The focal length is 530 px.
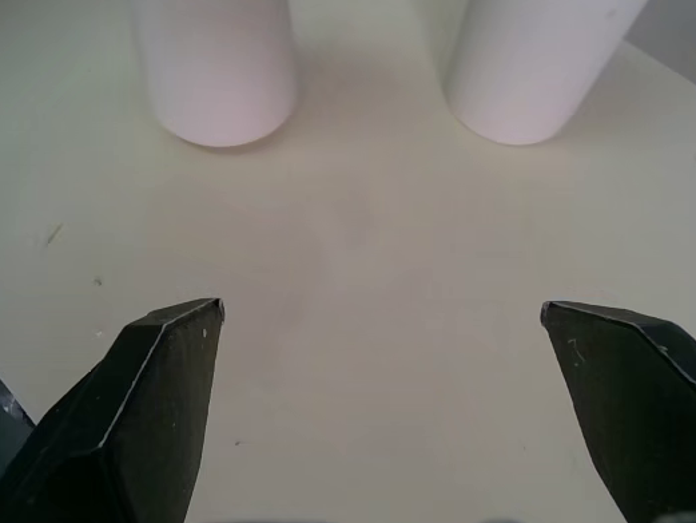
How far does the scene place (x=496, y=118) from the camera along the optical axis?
28.9 cm

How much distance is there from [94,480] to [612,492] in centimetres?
7.2

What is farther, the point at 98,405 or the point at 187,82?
the point at 187,82

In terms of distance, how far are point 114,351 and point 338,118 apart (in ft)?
0.827

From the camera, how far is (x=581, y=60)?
0.264 meters

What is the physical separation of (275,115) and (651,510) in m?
0.257

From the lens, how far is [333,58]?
32.0 cm

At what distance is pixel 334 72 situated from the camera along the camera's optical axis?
12.44 inches

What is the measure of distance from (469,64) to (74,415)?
0.262m

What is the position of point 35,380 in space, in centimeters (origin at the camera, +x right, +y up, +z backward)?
(-13.2, -5.0, -21.9)

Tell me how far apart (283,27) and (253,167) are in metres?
0.072

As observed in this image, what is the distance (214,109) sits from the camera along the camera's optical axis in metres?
0.259

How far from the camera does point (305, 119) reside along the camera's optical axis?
299 mm

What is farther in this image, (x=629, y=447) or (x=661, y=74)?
(x=661, y=74)

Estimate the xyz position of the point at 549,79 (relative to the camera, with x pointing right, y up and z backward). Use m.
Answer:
(0.103, 0.093, -0.269)

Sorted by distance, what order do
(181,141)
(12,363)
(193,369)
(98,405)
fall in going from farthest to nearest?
(181,141) → (12,363) → (193,369) → (98,405)

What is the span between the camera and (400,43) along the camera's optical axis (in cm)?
33.3

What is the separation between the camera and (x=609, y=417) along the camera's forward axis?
8.1 cm

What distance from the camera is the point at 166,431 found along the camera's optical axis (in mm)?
72

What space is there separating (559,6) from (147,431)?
23.7cm

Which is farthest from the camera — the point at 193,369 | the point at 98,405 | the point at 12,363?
the point at 12,363

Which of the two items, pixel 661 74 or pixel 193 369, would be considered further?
pixel 661 74

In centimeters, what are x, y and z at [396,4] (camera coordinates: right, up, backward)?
(3.2, 17.0, -34.9)
